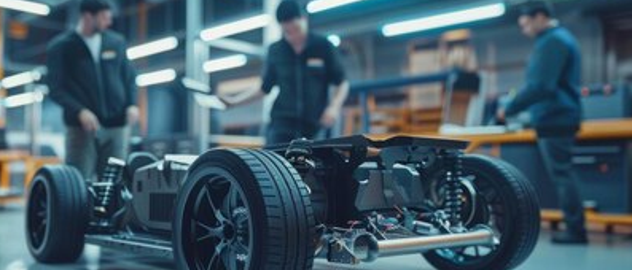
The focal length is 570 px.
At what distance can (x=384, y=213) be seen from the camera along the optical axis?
248 centimetres

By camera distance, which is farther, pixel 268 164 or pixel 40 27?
pixel 40 27

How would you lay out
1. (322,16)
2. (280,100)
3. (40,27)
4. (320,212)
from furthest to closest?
(40,27)
(322,16)
(280,100)
(320,212)

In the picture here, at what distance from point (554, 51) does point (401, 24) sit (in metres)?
4.82

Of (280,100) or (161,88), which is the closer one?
(280,100)

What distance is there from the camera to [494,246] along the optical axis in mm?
2791

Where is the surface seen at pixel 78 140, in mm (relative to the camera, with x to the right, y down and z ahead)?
(-1635, 37, 3803)

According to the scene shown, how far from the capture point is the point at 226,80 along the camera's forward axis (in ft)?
55.2

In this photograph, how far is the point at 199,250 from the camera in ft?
7.54

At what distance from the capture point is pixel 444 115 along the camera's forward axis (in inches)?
264

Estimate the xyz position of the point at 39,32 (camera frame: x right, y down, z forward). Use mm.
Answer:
(-8452, -3140, 16894)

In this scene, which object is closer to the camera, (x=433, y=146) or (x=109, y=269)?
(x=433, y=146)

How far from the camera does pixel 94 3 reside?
12.2ft

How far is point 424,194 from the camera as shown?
275 cm

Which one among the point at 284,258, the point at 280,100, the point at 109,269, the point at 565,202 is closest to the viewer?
the point at 284,258

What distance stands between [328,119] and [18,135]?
1006 cm

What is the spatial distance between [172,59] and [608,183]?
43.2 feet

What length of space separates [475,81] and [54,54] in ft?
15.3

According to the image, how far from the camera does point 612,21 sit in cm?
1043

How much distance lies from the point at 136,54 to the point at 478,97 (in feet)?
22.7

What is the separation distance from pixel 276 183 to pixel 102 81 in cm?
238

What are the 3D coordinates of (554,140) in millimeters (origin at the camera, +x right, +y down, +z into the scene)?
(1879, 51, 4720)

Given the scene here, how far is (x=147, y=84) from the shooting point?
568 inches
